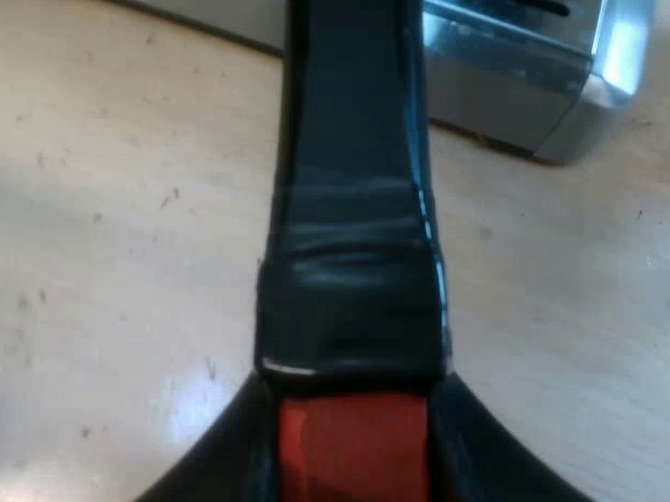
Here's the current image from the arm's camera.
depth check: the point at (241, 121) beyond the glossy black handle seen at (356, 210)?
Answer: Yep.
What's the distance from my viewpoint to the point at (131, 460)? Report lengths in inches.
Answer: 9.9 in.
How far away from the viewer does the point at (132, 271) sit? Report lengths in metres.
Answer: 0.269 m.
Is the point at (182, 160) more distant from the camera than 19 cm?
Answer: Yep.
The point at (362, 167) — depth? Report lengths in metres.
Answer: 0.098 m.
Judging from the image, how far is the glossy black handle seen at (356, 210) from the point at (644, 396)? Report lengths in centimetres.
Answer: 23.4 cm.
